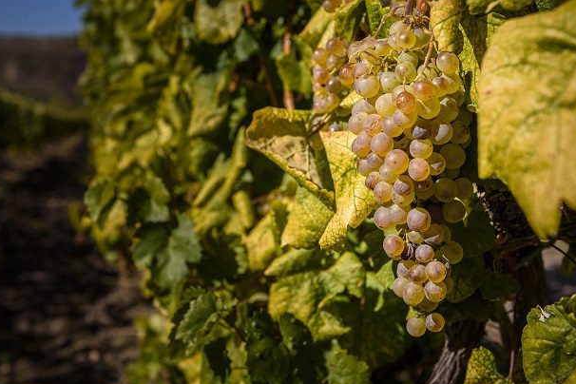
is the grape bunch nearer to camera compared to the green leaf at (545, 106)
nope
Range to the spot at (446, 190)? Tell me briefly.
Depth: 13.3 inches.
Please compute the straight-line distance between the grape bunch at (409, 151) and the green leaf at (545, 106). Answer in a sentence.
They're about 3.9 inches apart.
What is the depth value of the spot at (411, 257)? Answer in a sentence.
Its depth is about 14.3 inches.
Say how far the spot at (441, 148) is from the spot at (411, 257). Answer in a sentence.
That's roughly 2.8 inches.
Is the spot at (441, 148) less than 20 inches away from where the picture was taken?
yep
